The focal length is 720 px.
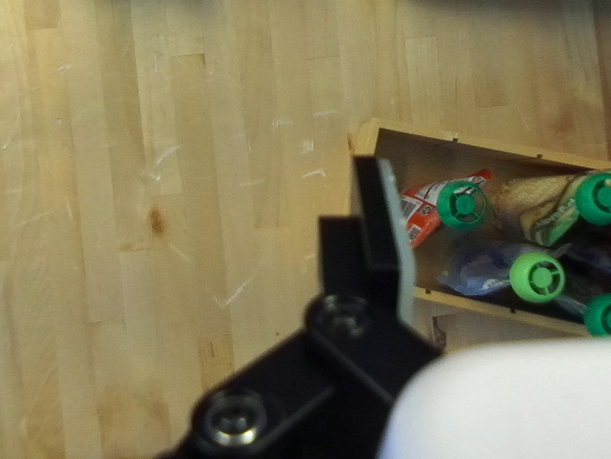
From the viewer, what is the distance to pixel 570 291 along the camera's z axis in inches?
23.03

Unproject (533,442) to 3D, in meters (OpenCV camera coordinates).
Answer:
(0.025, 0.023, 0.080)

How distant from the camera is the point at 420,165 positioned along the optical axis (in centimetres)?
60.3

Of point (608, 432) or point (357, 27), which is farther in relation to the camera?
point (357, 27)

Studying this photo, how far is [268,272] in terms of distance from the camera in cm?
60.1

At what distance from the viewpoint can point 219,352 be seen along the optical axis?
60.2 cm

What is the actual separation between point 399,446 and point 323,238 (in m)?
0.068

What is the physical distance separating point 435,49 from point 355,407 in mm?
531

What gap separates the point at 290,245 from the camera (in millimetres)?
602

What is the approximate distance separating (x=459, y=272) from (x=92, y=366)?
305 millimetres

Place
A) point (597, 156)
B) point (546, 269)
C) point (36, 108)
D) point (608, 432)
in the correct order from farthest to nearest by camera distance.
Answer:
point (597, 156), point (36, 108), point (546, 269), point (608, 432)

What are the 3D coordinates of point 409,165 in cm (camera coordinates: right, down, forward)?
(8.7, -5.4, 60.1)

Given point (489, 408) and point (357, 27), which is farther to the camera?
point (357, 27)

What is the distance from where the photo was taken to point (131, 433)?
600 millimetres

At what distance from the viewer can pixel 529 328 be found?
625 mm

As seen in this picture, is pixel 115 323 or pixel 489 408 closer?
pixel 489 408

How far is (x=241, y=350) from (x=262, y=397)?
503mm

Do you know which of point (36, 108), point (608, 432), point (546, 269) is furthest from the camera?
point (36, 108)

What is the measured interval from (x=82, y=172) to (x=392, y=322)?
1.677 feet

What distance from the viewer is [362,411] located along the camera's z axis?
11.3 cm

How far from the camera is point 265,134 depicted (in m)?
0.594

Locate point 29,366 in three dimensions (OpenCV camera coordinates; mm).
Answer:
(-222, 109, 588)

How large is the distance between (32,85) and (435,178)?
1.120ft
